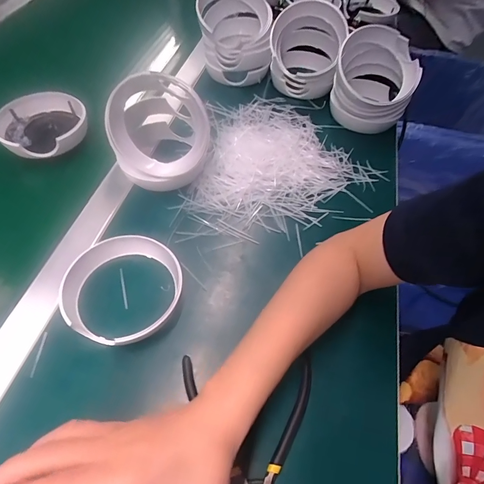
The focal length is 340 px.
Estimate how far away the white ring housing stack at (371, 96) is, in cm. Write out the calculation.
Edge pixels: (375, 24), (375, 133)
Actual span ≈ 17.0 cm
Span in pixels = 133 - 24 = 109 px
Depth = focal length * actual span / span in pixels = 340 * 17.0 / 109 = 53.0 cm
